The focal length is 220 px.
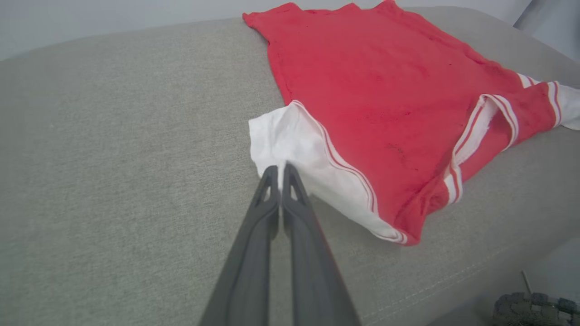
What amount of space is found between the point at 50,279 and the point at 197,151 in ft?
0.464

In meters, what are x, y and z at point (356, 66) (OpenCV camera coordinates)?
(0.090, -0.122, 0.299)

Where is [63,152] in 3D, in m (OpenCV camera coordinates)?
(-0.218, -0.003, 0.203)

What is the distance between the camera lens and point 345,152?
0.710 ft

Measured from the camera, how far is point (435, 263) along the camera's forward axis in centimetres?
17.9

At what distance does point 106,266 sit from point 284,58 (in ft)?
0.953

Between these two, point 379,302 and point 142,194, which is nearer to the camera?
point 379,302

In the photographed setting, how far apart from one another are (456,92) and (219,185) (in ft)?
1.019

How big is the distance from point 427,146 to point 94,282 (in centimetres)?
31.2

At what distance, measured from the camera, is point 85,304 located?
143 millimetres

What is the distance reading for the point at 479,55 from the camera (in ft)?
1.081

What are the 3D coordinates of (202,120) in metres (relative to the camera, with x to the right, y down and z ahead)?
(-0.091, -0.037, 0.231)

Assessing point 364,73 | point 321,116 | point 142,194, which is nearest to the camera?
point 142,194

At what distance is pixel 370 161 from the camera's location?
0.701 feet

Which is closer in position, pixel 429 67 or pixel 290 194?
pixel 290 194

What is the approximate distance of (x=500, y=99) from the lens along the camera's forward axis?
0.231 metres

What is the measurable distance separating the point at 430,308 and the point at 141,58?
430mm

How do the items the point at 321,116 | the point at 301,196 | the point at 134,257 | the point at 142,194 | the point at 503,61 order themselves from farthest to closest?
the point at 503,61
the point at 321,116
the point at 142,194
the point at 134,257
the point at 301,196

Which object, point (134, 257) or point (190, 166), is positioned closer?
point (134, 257)

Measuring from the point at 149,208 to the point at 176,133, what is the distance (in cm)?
7.8

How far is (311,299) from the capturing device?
5.3 cm

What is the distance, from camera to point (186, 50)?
12.39 inches

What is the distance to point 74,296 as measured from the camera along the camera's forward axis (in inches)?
5.68
